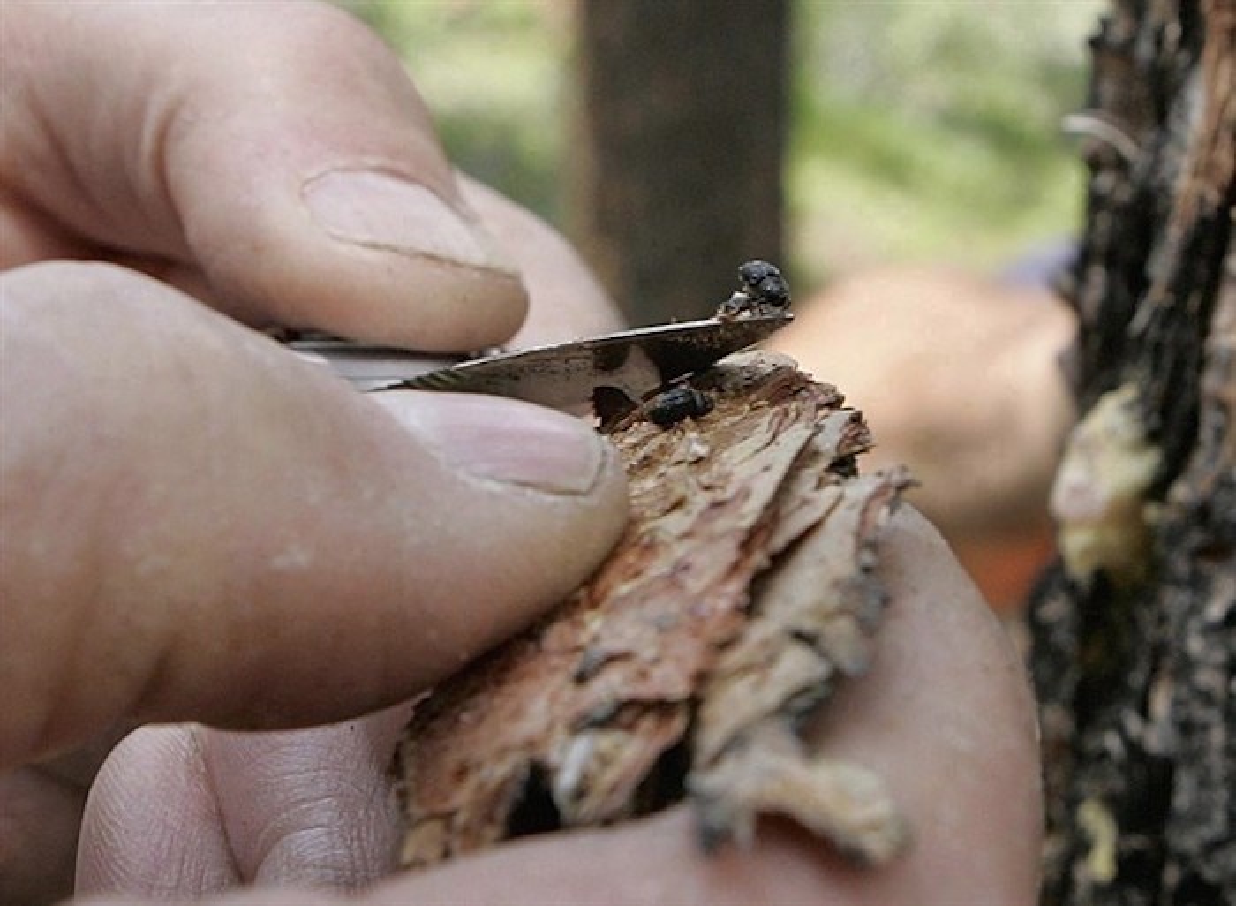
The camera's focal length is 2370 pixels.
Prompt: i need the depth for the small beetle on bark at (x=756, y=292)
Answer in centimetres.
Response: That's 17.6 cm.

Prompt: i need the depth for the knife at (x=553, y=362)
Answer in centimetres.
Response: That's 17.8 cm.

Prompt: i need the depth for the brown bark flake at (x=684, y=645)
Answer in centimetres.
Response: That's 14.8 cm.

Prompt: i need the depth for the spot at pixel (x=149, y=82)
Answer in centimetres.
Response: That's 21.8 cm.

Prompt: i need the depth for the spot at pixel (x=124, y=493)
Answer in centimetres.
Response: That's 14.5 cm.

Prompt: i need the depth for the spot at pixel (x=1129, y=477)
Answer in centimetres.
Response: That's 22.6 cm.

